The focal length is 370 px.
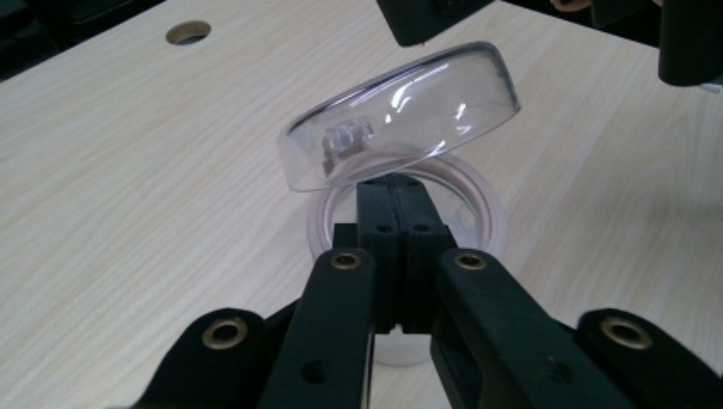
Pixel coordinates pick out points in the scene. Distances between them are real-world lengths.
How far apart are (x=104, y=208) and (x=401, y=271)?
0.274m

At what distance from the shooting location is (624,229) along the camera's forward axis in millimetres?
246

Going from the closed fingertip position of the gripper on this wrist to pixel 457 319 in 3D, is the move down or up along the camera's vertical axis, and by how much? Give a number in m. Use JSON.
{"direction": "down", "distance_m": 0.018}

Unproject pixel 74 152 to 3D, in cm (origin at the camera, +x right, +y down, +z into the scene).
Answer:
(-24.0, -4.4, 30.6)

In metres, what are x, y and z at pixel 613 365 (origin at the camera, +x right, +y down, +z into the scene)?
(0.035, 0.022, 0.051)

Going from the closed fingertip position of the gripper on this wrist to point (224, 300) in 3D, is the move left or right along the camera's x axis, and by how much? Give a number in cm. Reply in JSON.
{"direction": "left", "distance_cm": 9.5}

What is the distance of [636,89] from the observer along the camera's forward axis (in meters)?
0.324

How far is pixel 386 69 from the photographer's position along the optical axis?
35.3 centimetres

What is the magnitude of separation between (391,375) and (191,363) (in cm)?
16.9

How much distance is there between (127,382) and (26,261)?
12.4 cm

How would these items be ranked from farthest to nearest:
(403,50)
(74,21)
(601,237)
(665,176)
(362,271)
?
(74,21)
(403,50)
(665,176)
(601,237)
(362,271)

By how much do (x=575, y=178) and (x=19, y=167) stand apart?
1.431ft

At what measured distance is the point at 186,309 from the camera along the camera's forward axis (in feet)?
0.741

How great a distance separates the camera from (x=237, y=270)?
239 millimetres

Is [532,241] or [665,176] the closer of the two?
[532,241]

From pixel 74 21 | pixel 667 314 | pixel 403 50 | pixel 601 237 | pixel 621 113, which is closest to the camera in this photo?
pixel 667 314

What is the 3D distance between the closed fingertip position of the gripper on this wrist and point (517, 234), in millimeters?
166

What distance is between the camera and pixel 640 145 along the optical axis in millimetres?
287

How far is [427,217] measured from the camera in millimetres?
89

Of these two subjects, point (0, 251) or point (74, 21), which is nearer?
point (0, 251)

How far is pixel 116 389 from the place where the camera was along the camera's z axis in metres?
0.201

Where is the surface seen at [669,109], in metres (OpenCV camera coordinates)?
(0.258, -0.080, 0.308)

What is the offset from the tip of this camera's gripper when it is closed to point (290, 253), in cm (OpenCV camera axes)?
(-5.7, 3.0, 13.4)

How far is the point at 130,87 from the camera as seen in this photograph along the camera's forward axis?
35.3 centimetres

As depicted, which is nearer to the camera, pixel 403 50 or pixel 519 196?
pixel 519 196

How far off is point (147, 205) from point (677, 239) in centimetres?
36.7
